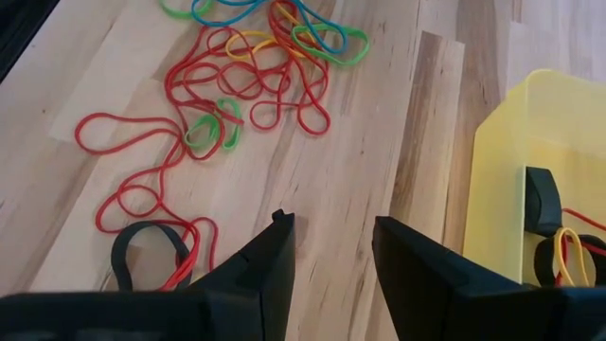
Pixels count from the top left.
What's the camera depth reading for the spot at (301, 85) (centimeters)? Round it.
26

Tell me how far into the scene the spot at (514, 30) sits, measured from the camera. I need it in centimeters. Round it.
31

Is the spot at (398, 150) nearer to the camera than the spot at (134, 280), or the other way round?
spot at (134, 280)

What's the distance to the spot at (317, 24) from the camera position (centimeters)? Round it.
28

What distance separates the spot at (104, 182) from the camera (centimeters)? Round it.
22

